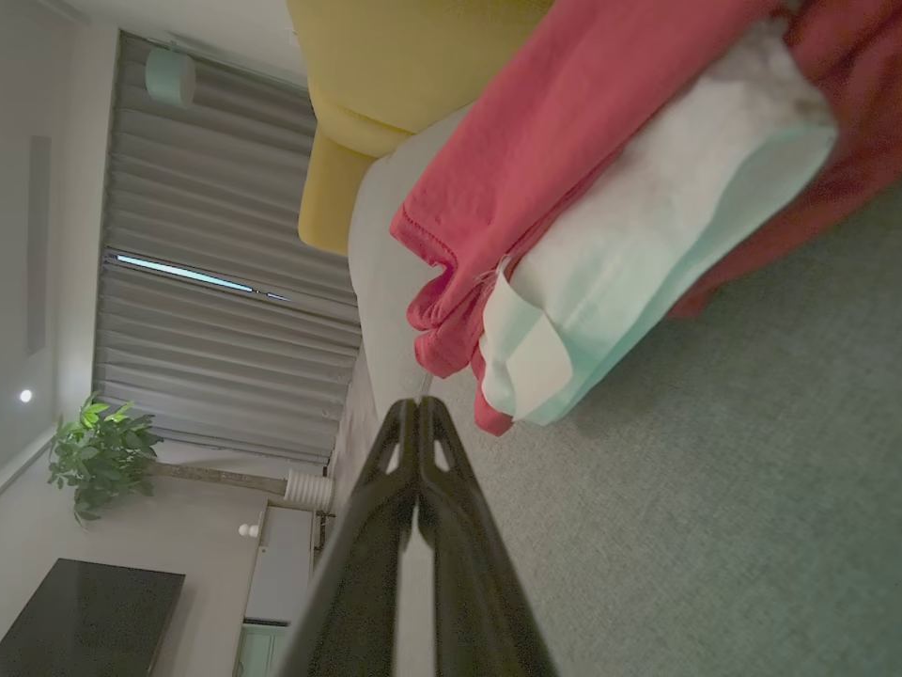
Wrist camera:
- Which direction of camera yaw, left or right, would take the plant farther from the middle of the image?
- right
- If this photo were printed on thin paper, held up to a light and viewed from the back, on which side would the plant be: right or left?
- right
- Which way should the cloth at (727, 153) be pushed to move it toward the nearest side edge of the photo, left or right?
- right
